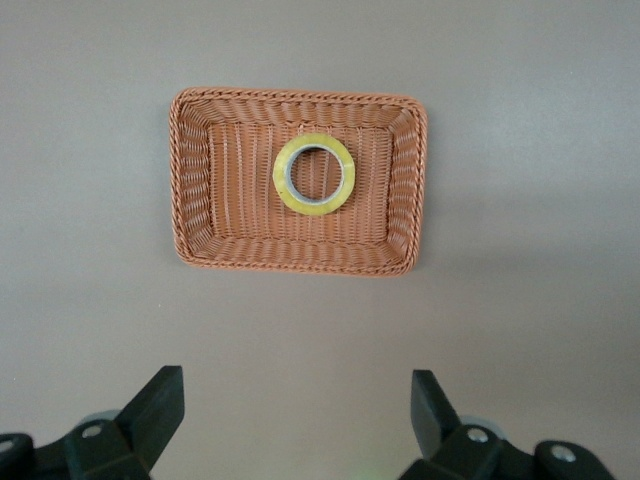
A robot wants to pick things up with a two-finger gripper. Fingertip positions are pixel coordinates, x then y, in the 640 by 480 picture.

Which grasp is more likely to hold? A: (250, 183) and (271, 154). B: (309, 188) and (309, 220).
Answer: B

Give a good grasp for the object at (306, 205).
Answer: [[311, 219], [313, 192]]

